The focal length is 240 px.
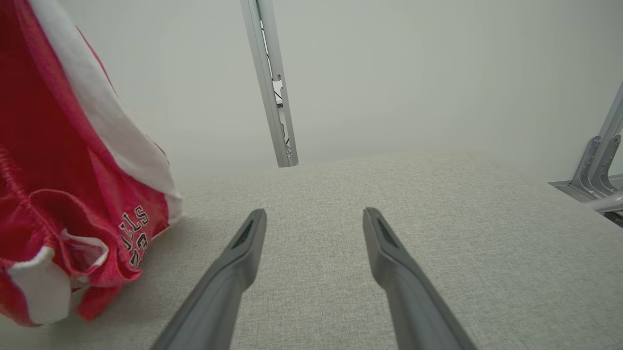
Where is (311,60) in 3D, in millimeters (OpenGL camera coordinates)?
(0, 353, -621)

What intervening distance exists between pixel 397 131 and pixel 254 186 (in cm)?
51.4

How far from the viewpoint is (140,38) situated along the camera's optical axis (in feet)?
1.890

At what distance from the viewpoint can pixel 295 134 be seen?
728 millimetres

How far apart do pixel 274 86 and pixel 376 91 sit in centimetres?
28.2

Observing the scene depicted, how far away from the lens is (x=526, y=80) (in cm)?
63.9

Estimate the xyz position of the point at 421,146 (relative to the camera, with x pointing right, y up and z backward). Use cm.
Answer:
(34.4, 15.2, -74.4)

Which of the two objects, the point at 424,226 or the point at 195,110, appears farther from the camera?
the point at 195,110

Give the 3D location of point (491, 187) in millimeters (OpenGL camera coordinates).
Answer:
(240, 10, -315)

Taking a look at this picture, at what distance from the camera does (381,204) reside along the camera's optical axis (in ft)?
0.986

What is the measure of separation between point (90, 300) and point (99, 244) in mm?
65

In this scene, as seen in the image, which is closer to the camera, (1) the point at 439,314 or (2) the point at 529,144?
(1) the point at 439,314

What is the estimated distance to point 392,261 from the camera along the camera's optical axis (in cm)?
7.6

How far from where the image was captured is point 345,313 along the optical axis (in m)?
0.187

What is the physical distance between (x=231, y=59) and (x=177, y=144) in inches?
11.86

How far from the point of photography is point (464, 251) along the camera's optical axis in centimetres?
22.5

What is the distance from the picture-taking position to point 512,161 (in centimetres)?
76.9

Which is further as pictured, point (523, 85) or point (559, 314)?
point (523, 85)

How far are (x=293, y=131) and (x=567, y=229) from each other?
62.5 centimetres

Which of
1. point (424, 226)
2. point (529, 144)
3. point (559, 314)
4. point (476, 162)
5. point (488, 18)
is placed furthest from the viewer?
point (529, 144)

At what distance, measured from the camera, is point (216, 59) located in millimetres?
608

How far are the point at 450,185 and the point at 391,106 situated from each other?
43.0 cm

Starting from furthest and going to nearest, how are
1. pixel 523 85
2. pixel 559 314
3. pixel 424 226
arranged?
pixel 523 85, pixel 424 226, pixel 559 314
